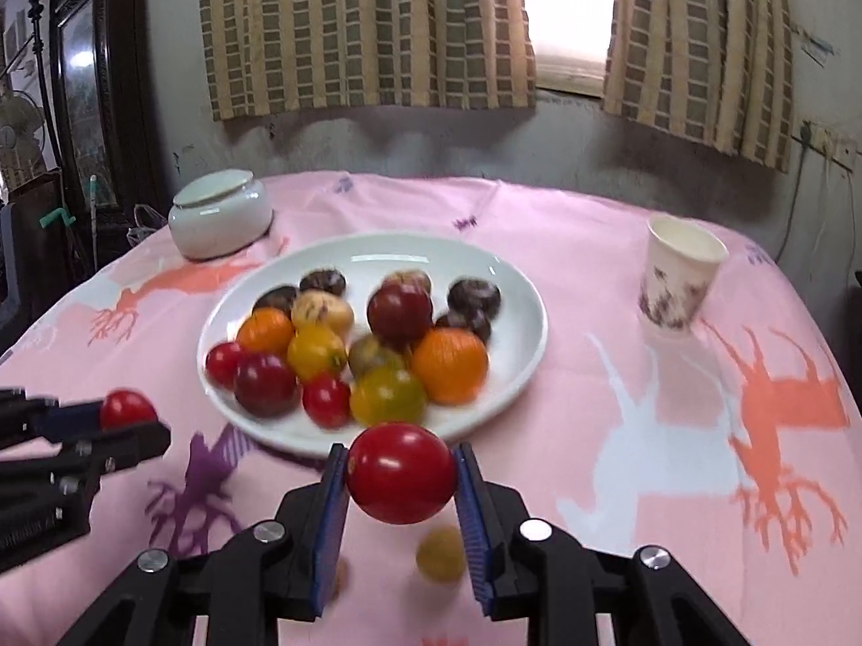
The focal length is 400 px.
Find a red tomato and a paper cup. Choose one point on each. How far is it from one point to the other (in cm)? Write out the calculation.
Red tomato: at (400, 468), depth ≈ 10.3 cm
Paper cup: at (683, 258), depth ≈ 23.5 cm
Offset across the image ≈ 22.7 cm
Depth offset = 23.5 - 10.3 = 13.2 cm
Straight-line distance = sqrt(offset across the image^2 + depth offset^2) = sqrt(22.7^2 + 13.2^2) = 26.3 cm
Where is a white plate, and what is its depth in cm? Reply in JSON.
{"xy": [363, 258], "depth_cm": 37.8}
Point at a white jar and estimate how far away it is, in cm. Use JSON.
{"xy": [221, 211], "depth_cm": 41.7}
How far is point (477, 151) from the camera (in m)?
0.913
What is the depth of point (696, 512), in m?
0.171
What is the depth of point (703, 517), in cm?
16.7
